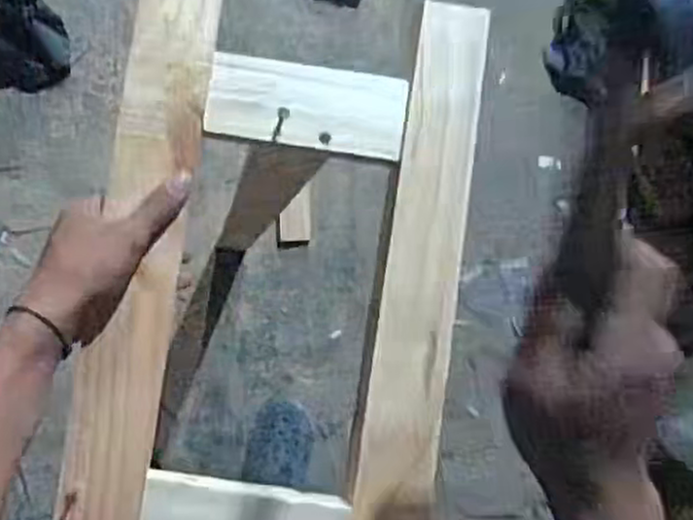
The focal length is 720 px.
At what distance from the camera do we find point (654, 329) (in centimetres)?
35.4

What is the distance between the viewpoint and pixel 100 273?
453 mm

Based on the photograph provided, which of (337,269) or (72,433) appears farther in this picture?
(337,269)

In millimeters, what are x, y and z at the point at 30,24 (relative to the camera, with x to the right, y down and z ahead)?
(-579, -432, 1250)

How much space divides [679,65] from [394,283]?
1.354 metres

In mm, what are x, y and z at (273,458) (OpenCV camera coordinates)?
(-75, 199, 724)

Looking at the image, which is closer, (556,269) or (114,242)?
(556,269)

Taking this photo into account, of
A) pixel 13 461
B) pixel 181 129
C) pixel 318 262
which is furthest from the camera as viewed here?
pixel 318 262

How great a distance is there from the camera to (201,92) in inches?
19.98

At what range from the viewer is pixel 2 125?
132.1 centimetres

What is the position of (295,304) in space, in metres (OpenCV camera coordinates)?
(-0.054, 0.046, 0.747)

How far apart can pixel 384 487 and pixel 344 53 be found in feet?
3.830

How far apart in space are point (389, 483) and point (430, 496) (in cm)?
3.1

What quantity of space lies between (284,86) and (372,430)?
0.844ft

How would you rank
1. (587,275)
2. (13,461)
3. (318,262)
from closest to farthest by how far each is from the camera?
(587,275)
(13,461)
(318,262)

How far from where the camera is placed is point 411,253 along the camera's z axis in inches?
20.89

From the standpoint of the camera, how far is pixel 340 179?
0.744m

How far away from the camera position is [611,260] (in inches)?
13.66

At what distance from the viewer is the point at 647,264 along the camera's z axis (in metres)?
0.346

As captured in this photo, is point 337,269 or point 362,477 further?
point 337,269

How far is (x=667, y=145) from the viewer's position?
171.2 cm

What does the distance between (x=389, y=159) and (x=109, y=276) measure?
219mm

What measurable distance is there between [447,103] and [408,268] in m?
0.125
